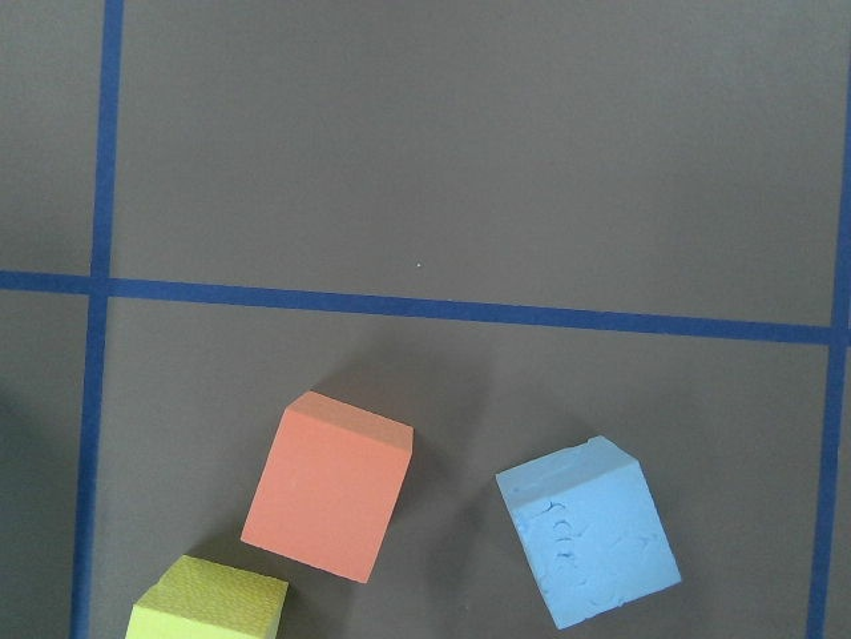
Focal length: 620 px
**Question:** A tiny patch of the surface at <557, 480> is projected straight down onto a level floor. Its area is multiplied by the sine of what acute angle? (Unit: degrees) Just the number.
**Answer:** 1

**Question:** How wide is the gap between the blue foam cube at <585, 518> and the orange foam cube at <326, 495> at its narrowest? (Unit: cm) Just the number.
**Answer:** 5.0

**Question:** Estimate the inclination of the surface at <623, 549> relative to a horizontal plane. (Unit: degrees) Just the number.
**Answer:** 2

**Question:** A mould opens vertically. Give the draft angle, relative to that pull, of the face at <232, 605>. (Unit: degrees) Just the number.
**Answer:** 1

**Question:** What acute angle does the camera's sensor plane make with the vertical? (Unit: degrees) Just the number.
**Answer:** 88

